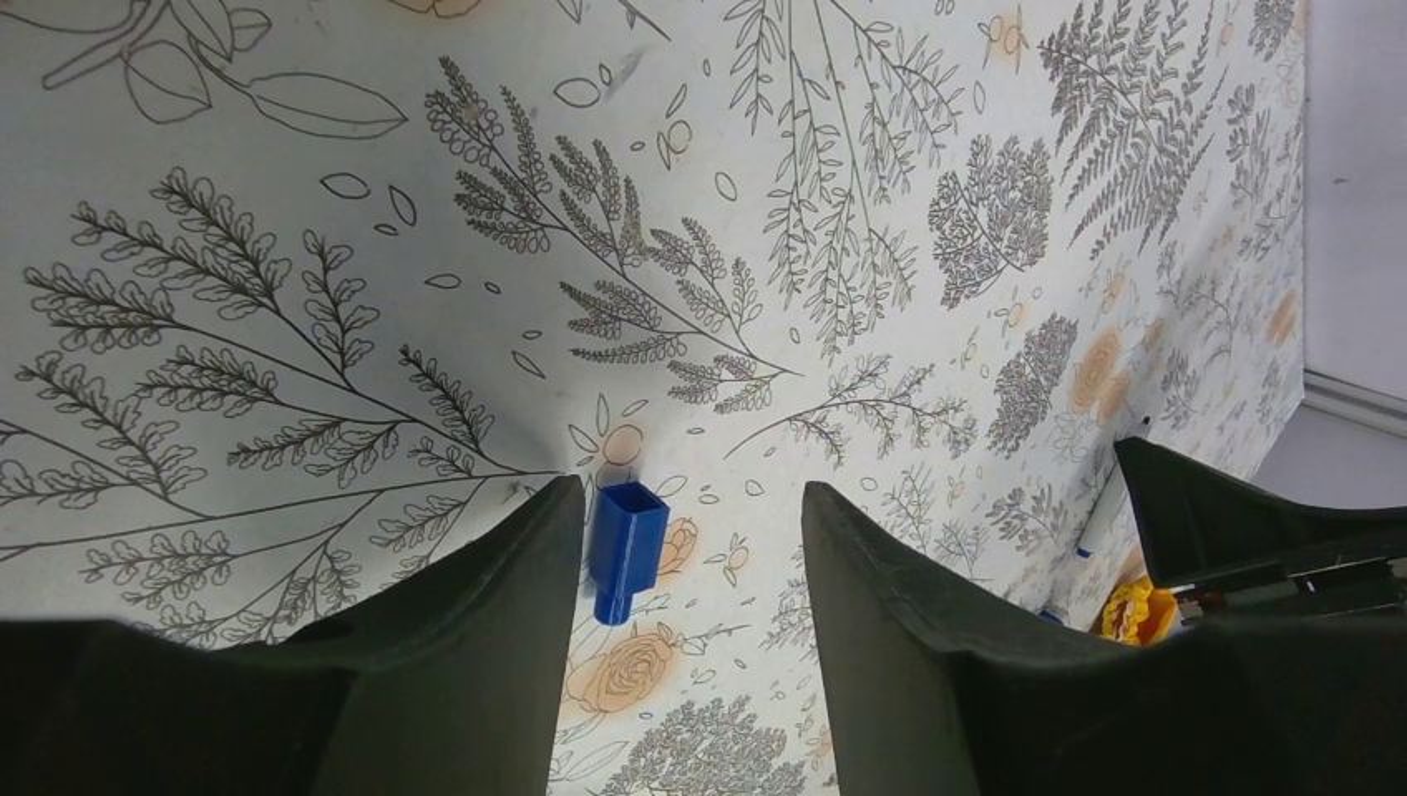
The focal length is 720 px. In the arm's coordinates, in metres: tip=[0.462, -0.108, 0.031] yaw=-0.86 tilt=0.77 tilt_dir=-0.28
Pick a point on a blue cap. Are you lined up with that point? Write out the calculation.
Blue cap: pixel (632, 513)
Where the gripper would land, going straight down: (633, 449)
Error right in the picture ≈ -0.009 m
Error up in the picture ≈ -0.007 m
Picture right, in the arm's axes = (cos(yaw), sin(yaw)) = (cos(-0.86), sin(-0.86)) = (0.652, -0.758)
Picture up, in the arm's axes = (-sin(yaw), cos(yaw)) = (0.758, 0.652)
Move = error right × picture right + error up × picture up = -0.009 × (0.652, -0.758) + (-0.007) × (0.758, 0.652) = (-0.011, 0.002) m
Goal = tip + move = (0.462, -0.108) + (-0.011, 0.002) = (0.451, -0.106) m
Length of the move = √((-0.011)² + 0.002²) = 0.011 m
Lined up (within 0.02 m)? 0.011 < 0.02, so yes
